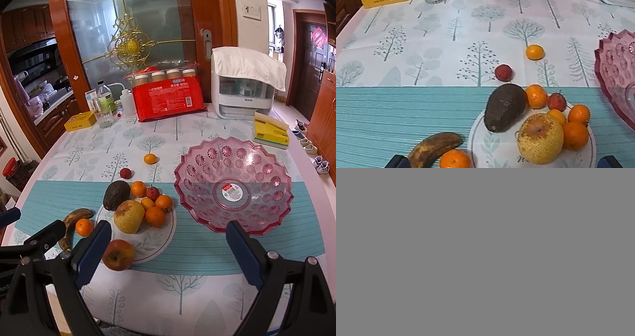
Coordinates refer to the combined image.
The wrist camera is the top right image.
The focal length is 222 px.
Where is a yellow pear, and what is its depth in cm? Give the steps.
Location: (540, 139)
Edges: (527, 161), (553, 117)
Size in pixels = sqrt((553 - 527)^2 + (161 - 117)^2) = 51 px
Physical size ≈ 6.8 cm
Depth = focal length * physical size / size in pixels = 222 * 6.8 / 51 = 29.6 cm
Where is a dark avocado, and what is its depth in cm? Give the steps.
Location: (504, 107)
Edges: (485, 125), (522, 88)
Size in pixels = sqrt((522 - 485)^2 + (125 - 88)^2) = 52 px
Physical size ≈ 8.1 cm
Depth = focal length * physical size / size in pixels = 222 * 8.1 / 52 = 34.6 cm
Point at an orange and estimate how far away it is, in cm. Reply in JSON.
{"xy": [455, 164], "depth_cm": 28.3}
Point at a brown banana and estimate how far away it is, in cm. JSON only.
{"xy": [425, 164], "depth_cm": 29.8}
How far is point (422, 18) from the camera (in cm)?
54.5
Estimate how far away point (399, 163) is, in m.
0.097
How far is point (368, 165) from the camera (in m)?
0.309
